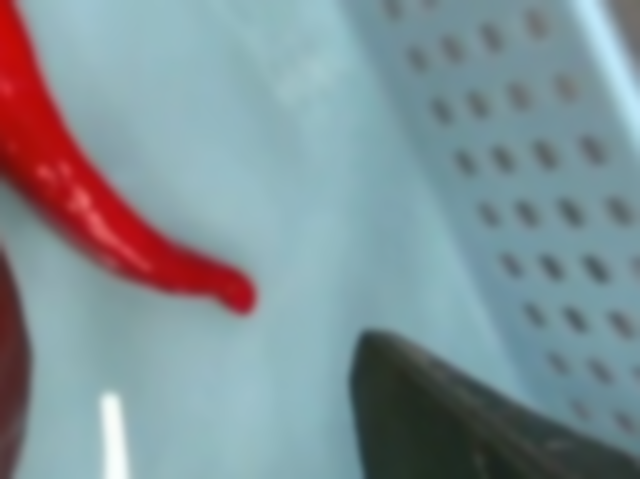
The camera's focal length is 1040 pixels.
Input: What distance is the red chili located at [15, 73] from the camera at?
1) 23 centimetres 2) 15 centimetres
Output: 1
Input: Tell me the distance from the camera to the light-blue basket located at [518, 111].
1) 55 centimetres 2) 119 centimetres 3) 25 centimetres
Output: 3
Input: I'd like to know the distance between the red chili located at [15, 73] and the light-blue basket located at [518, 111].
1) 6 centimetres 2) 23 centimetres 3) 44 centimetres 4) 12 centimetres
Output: 4
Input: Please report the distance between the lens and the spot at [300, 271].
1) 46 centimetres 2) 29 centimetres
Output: 2
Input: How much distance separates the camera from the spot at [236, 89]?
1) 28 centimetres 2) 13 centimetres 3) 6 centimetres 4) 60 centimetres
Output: 1
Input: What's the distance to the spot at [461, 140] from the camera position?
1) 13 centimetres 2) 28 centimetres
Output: 2
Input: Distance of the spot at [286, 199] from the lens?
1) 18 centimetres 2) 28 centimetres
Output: 2
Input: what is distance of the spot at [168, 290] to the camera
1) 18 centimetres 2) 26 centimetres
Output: 2
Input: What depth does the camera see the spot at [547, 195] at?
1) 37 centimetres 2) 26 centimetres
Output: 2
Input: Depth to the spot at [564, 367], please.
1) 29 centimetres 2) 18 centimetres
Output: 1
